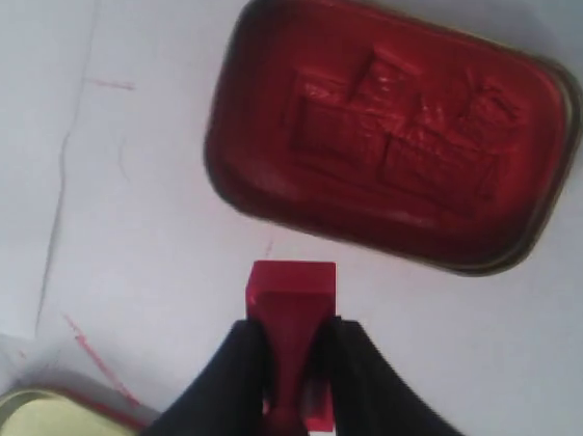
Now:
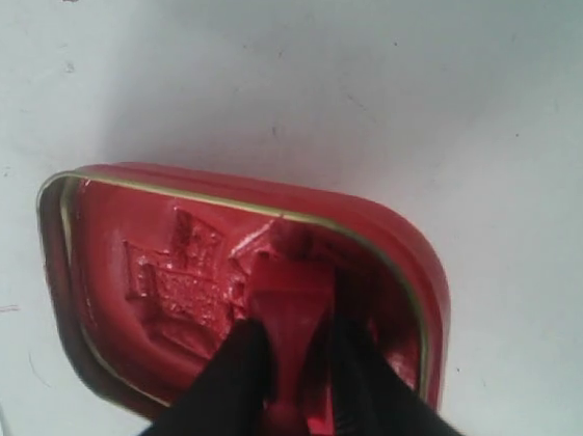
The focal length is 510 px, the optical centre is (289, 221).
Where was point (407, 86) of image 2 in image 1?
out of view
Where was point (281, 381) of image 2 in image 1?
on the gripper
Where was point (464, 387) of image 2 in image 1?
[520, 284]
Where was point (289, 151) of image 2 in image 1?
[453, 13]
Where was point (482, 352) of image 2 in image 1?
[547, 254]
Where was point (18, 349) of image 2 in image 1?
[113, 132]
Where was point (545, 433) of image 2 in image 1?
[571, 346]
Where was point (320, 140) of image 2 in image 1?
[483, 12]
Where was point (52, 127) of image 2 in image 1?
out of view
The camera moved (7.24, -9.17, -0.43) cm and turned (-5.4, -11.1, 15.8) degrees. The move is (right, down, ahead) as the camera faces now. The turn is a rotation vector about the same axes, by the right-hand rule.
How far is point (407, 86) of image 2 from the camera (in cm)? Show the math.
Same point in image 1: out of view, so can't triangulate
Depth ≈ 17.1 cm
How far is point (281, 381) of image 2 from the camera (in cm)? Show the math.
Same point in image 1: it moves with the camera, so can't triangulate
Depth ≈ 8.8 cm
